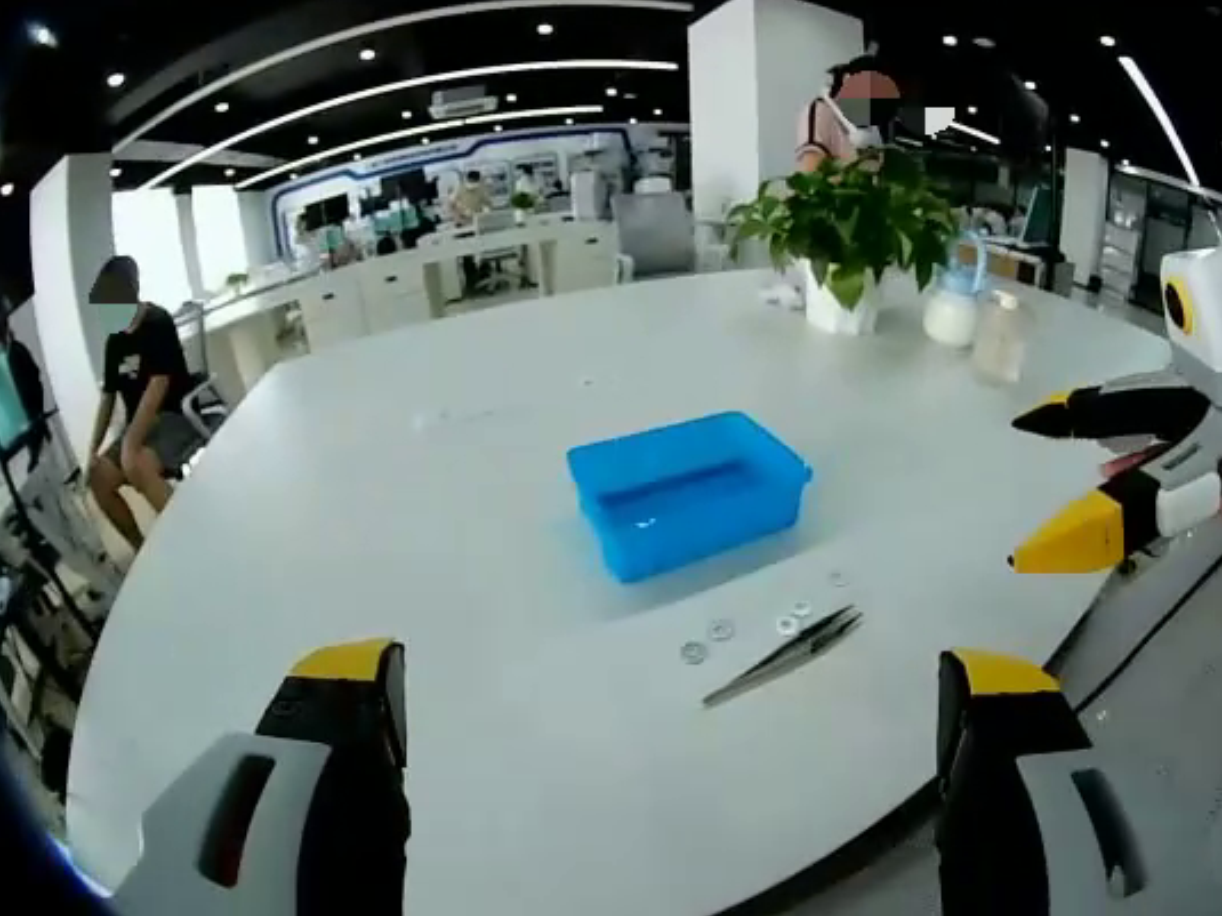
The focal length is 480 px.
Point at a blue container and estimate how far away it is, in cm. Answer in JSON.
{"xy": [686, 492], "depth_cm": 43.2}
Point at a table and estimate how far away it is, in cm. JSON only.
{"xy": [444, 533], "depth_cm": 39.0}
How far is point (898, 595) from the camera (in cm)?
30.6
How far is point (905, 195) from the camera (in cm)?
63.4
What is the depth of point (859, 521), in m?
0.382
